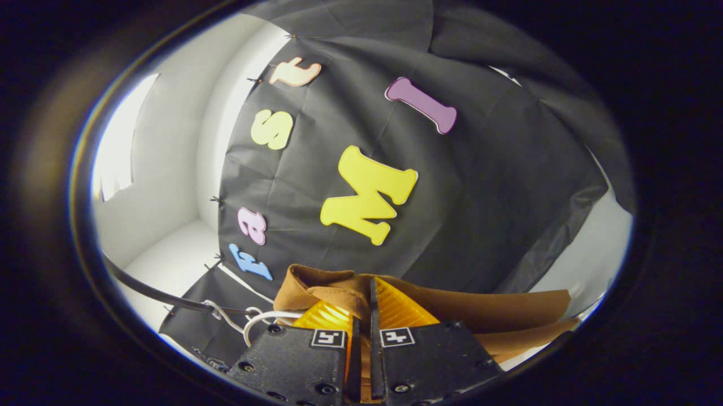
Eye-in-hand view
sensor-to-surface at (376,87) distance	55 centimeters
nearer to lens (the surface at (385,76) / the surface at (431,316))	The surface at (431,316)
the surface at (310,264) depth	75 centimeters
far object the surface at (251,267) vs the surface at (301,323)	The surface at (251,267)
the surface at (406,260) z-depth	69 centimeters
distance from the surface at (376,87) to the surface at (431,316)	76 centimeters
